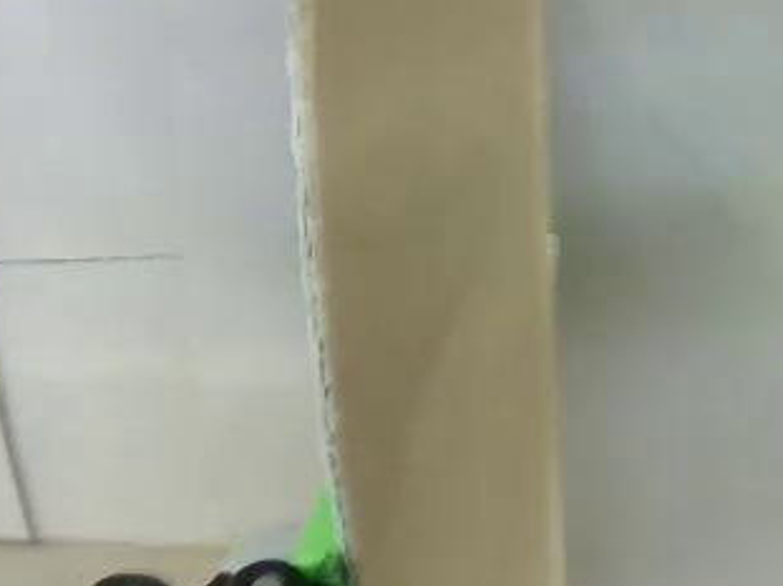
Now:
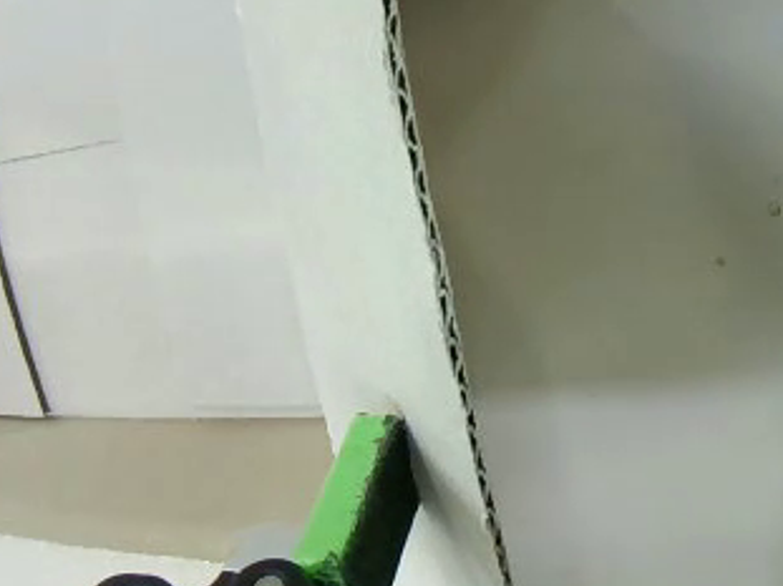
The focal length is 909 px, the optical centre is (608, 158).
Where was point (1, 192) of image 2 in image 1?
[1, 295]
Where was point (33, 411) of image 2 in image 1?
[15, 534]
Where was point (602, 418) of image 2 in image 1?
[656, 537]
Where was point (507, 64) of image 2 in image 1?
[608, 221]
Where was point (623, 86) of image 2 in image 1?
[709, 248]
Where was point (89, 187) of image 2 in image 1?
[123, 302]
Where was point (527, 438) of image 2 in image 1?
[584, 558]
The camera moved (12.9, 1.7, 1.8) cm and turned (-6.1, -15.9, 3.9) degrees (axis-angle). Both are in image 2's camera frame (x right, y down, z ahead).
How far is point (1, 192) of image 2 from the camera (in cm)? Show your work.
Same point in image 1: (1, 295)
Lens distortion: too large to triangulate
Depth by eye ≈ 35.1 cm
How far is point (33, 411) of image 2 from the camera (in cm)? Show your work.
Same point in image 1: (15, 534)
Lens distortion: too large to triangulate
Depth by eye ≈ 36.9 cm
